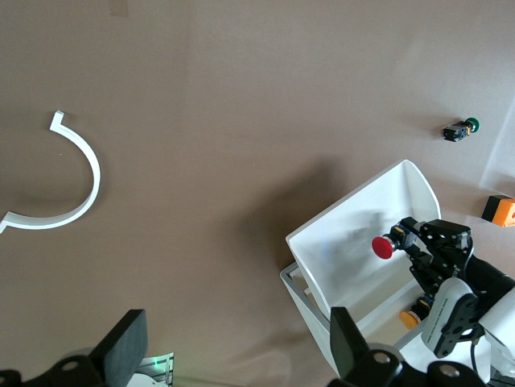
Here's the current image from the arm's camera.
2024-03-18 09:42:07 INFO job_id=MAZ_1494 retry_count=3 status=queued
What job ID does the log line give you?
The job ID is MAZ_1494.
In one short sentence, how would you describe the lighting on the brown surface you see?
The surface is lit fairly evenly, with soft shadows near the objects.
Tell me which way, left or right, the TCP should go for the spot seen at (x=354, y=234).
right
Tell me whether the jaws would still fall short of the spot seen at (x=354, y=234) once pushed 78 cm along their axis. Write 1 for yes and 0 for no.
0
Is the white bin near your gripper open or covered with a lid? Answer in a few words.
Open, with no lid.
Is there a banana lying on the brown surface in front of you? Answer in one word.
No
